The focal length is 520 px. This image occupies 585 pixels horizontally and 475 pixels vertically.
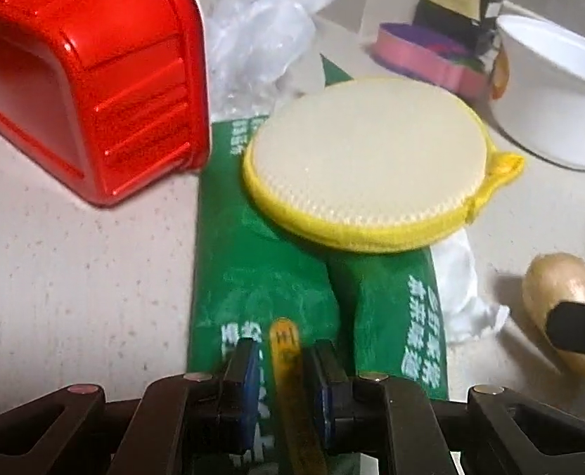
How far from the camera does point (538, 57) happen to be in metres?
0.315

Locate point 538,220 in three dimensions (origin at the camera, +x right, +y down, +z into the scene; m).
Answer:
(0.150, -0.010, 0.297)

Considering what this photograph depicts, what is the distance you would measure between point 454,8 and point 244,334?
470 mm

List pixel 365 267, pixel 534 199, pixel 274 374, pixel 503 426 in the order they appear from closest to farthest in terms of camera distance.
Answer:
1. pixel 503 426
2. pixel 274 374
3. pixel 365 267
4. pixel 534 199

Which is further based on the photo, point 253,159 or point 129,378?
point 253,159

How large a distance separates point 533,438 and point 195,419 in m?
0.062

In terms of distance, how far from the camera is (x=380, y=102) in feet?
0.768

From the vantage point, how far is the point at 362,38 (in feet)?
1.640

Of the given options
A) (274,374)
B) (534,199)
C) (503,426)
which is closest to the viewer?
(503,426)

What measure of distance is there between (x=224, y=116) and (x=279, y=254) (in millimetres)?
126

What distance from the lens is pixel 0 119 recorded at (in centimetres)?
25.3

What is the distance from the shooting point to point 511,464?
69mm

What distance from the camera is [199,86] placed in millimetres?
215

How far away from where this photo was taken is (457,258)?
0.233 metres

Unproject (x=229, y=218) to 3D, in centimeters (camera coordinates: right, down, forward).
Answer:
(-2.6, -0.8, 21.5)

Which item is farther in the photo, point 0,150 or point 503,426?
point 0,150

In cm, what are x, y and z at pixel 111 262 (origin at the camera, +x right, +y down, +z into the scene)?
(-7.6, 1.1, 21.1)

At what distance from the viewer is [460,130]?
0.727 feet

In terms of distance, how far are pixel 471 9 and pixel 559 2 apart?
138mm

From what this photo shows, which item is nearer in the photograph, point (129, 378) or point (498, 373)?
point (129, 378)

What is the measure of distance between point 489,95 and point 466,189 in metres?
0.245

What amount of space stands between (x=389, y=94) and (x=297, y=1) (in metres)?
0.136

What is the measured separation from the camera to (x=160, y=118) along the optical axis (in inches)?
8.42
